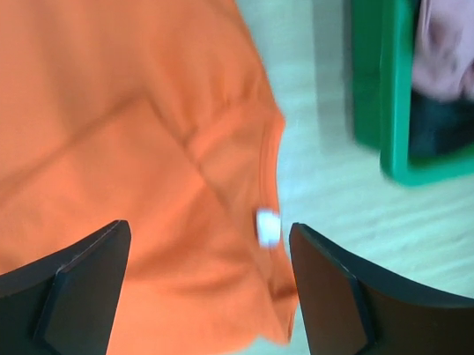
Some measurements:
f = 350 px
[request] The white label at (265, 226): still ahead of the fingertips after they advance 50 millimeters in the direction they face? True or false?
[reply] true
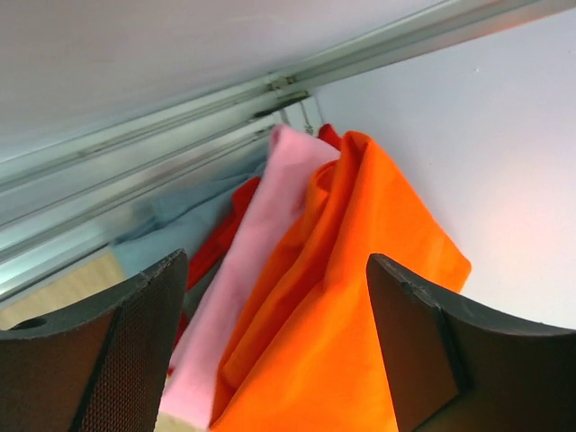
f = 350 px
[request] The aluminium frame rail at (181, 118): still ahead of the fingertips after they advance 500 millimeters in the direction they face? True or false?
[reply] false
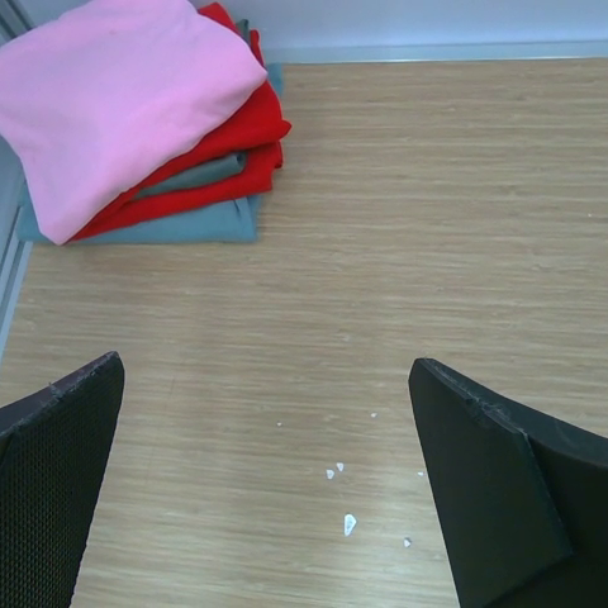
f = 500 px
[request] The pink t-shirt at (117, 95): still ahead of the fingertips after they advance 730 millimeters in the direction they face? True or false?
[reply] false
